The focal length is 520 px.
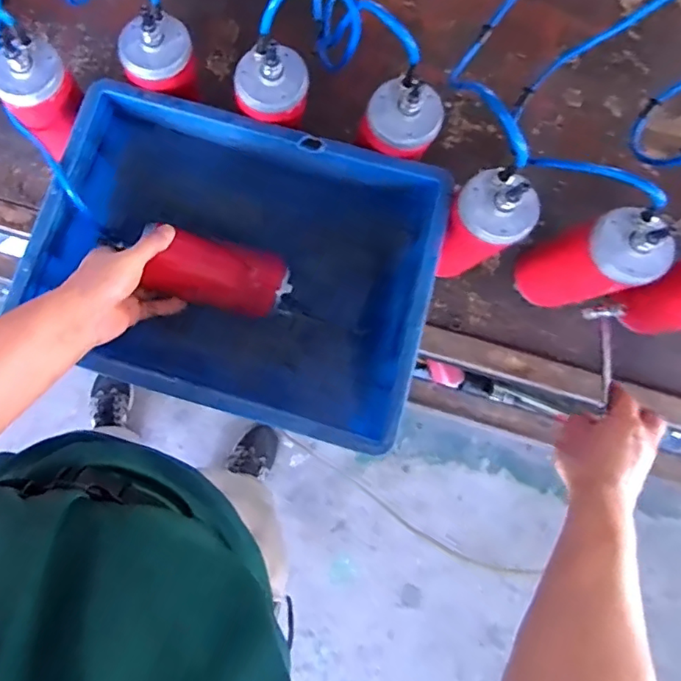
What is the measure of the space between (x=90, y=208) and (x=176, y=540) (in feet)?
1.196

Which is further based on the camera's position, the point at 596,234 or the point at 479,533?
the point at 479,533

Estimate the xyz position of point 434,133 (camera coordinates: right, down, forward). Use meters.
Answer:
(0.091, -0.211, 0.525)

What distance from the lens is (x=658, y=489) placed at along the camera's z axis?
4.918 feet

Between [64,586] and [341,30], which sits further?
[341,30]

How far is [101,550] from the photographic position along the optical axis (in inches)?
13.02

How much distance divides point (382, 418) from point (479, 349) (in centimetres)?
22.3

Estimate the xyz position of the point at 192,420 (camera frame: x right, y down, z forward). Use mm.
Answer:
(-402, 205, 1372)

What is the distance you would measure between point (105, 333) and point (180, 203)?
0.615 feet

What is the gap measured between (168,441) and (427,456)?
0.673 m

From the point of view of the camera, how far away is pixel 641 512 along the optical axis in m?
1.525

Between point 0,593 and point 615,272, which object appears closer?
point 0,593

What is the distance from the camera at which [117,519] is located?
37.8 centimetres

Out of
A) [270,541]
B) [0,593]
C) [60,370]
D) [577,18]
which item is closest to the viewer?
[0,593]

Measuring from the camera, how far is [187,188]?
1.875ft

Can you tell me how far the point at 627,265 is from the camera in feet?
1.772

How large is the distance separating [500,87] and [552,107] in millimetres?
73

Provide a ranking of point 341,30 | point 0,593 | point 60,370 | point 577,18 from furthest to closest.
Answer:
point 577,18, point 341,30, point 60,370, point 0,593

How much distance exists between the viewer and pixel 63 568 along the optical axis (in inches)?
11.53

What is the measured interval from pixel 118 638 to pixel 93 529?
0.086 m

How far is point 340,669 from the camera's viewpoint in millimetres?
1332

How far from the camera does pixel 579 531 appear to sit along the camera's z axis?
0.510 meters

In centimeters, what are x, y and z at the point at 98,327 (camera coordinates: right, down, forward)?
(-22.8, -1.3, 45.9)
